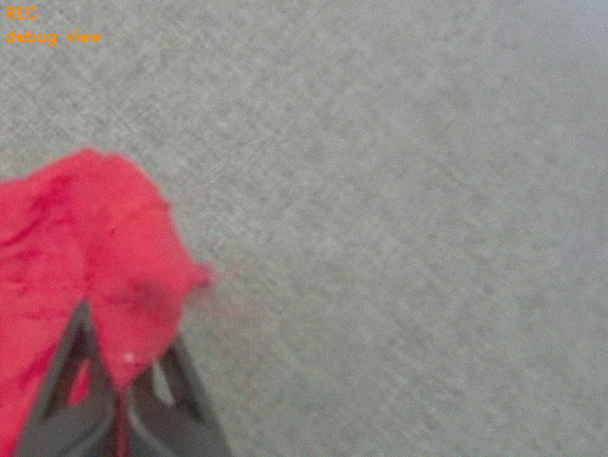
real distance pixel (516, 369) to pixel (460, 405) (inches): 0.8
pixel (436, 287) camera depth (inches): 8.2
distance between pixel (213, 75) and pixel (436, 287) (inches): 3.4
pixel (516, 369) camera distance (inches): 8.2
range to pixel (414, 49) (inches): 9.4
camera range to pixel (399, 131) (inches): 8.8
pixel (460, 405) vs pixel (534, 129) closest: pixel (460, 405)
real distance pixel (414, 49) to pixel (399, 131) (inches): 1.3
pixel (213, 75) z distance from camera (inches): 8.0
